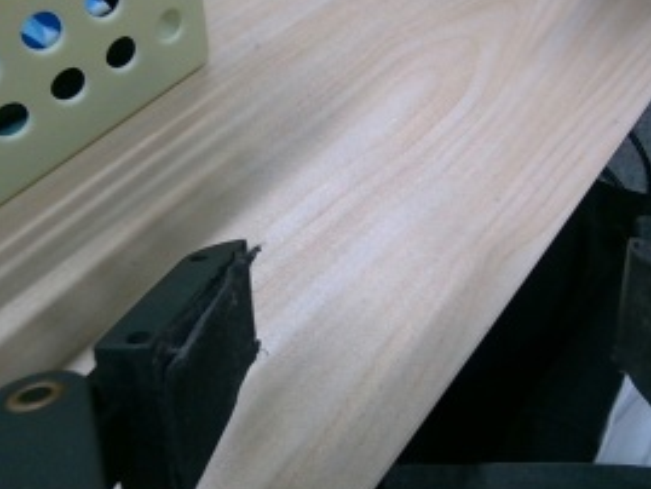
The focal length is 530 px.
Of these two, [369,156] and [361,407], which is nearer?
[361,407]

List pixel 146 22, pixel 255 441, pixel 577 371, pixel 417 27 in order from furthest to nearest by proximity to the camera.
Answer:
pixel 577 371, pixel 417 27, pixel 146 22, pixel 255 441

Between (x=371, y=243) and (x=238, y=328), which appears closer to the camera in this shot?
(x=238, y=328)

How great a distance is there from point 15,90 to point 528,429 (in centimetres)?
19.5

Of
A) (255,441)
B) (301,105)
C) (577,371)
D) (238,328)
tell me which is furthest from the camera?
(577,371)

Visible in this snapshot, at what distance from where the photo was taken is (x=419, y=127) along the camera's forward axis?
0.159 meters

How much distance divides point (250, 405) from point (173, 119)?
84mm

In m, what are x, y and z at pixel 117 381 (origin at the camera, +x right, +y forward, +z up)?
(-0.025, 0.067, -0.016)

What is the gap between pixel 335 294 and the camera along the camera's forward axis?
132 mm

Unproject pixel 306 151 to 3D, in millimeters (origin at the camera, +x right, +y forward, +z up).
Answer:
(-5, 153, 27)

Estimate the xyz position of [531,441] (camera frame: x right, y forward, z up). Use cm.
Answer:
(7.9, 19.5, -7.6)

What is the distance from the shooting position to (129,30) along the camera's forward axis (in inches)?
5.24

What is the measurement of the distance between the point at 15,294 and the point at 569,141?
0.517ft

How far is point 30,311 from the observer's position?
0.127 m

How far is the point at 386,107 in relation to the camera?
162mm

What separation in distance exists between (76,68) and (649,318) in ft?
0.439

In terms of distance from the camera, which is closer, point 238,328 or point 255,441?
point 238,328

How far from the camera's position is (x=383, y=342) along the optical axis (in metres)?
0.126

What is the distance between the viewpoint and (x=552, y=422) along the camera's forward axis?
19.8cm

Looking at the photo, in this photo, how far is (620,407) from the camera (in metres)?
0.198

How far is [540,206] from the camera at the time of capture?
0.483 ft

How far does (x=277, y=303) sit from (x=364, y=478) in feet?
0.145

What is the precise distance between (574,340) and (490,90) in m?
0.118
